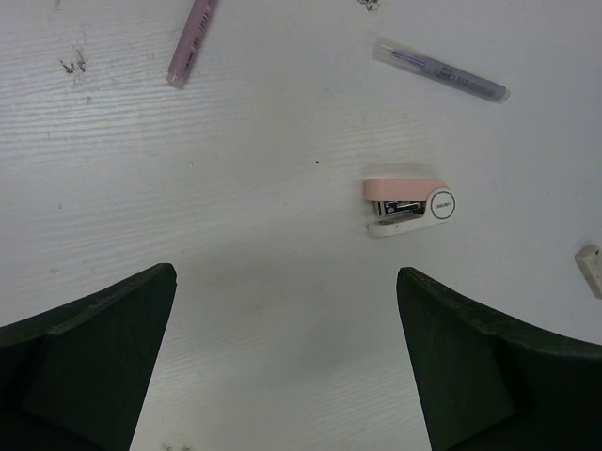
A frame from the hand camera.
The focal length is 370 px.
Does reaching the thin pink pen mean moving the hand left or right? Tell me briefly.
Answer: Hmm, left.
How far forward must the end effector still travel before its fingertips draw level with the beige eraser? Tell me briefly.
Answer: Approximately 11.2 centimetres.
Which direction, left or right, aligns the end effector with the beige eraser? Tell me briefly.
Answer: Going by the photo, right.
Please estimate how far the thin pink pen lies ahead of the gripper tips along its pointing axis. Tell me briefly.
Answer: Something like 15.5 centimetres.
